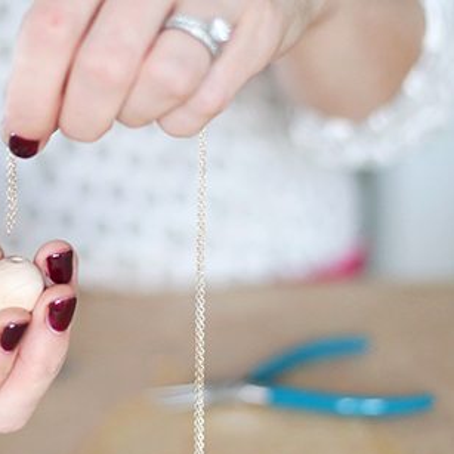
Looking at the blue rubber grip at (348, 402) and the diamond ring at (203, 30), the one further back is the blue rubber grip.
The distance between the camera and the necklace chain at (200, 413) comes out to 63.8cm.
Based on the photo, the length of the blue rubber grip at (348, 402) is estimated at 6.8cm.
The camera sees the blue handled pliers at (300, 398) at a depth of 70.6cm.
Measured in 3D, the distance from the necklace chain at (200, 413) to the diamond ring at (203, 30) is 15.8cm.
